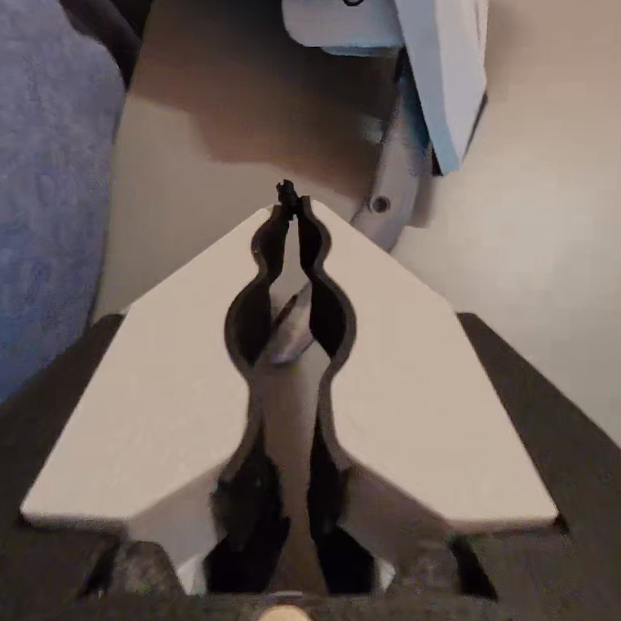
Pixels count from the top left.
Depth reading at the surface at column 493, row 235 (centimetres)?
Answer: 18.3 cm
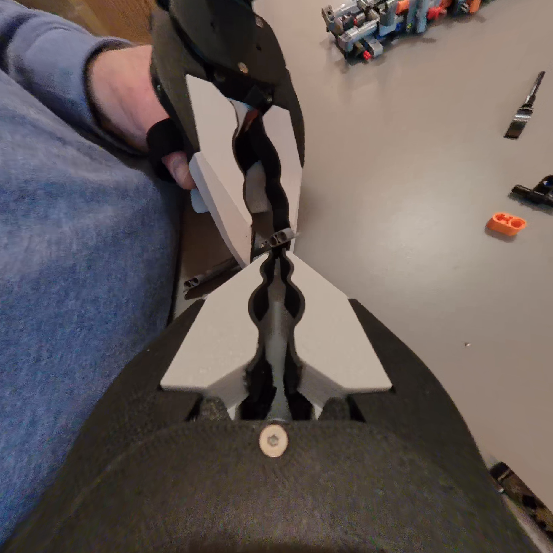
Depth reading at the surface at column 10, row 221 (centimetres)?
Answer: 10.8 cm
